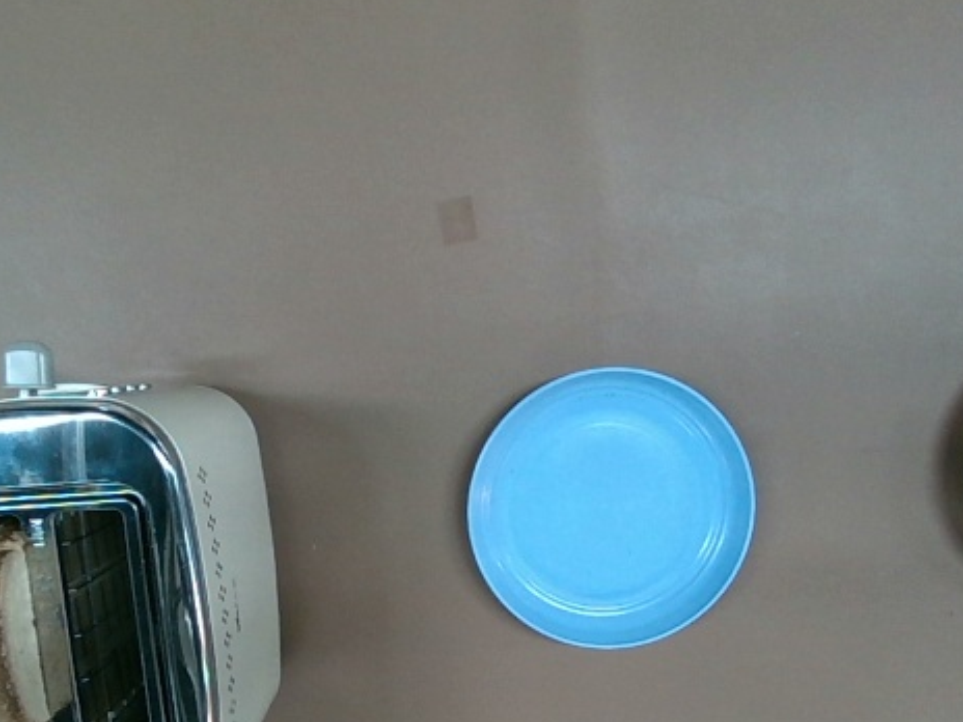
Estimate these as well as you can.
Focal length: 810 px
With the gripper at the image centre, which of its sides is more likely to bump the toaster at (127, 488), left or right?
left
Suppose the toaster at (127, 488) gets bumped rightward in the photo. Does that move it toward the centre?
yes
